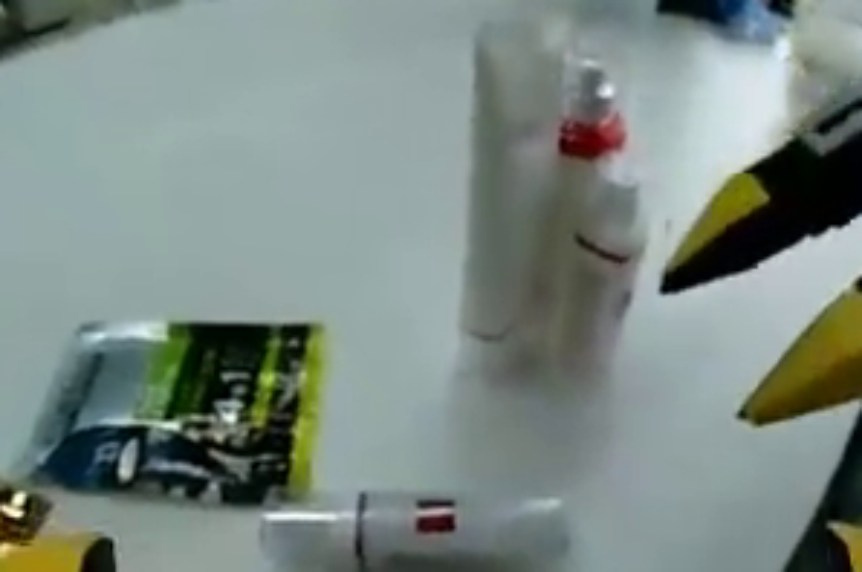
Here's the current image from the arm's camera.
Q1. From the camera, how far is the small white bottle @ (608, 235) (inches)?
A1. 10.7

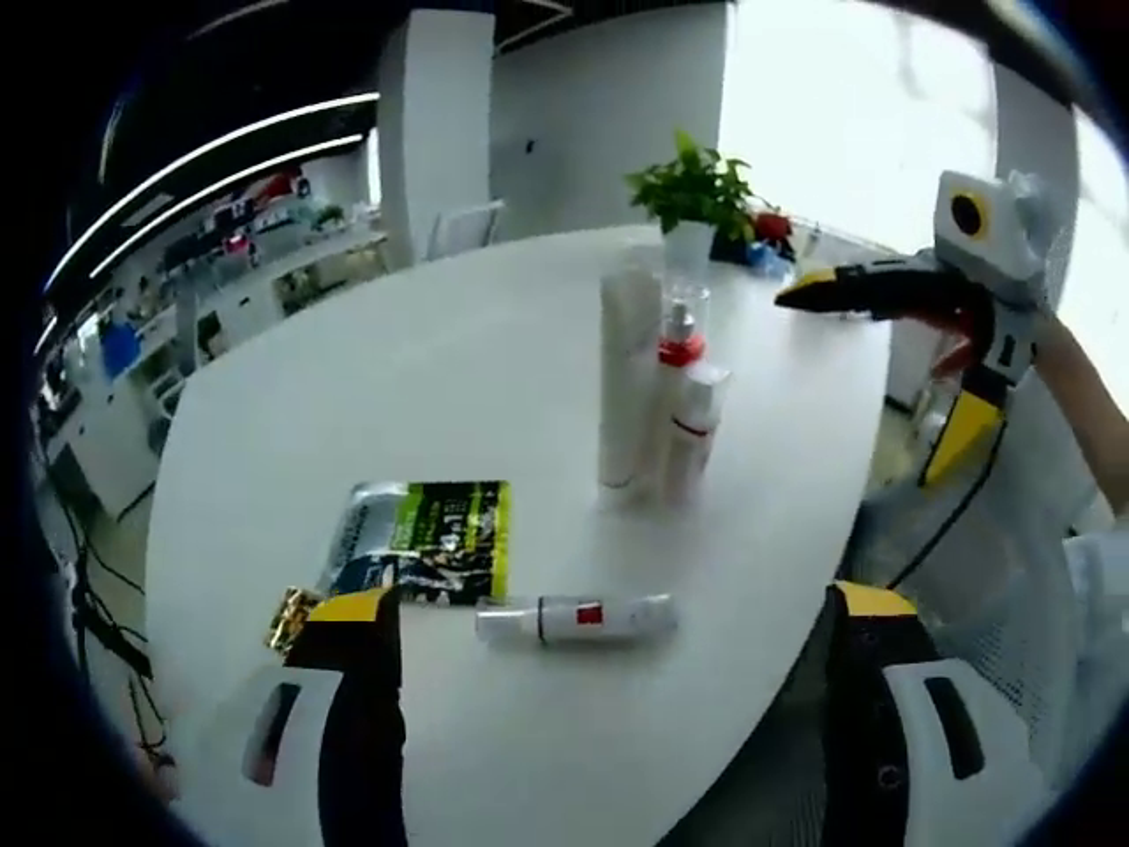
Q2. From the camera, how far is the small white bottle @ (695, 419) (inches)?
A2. 9.9

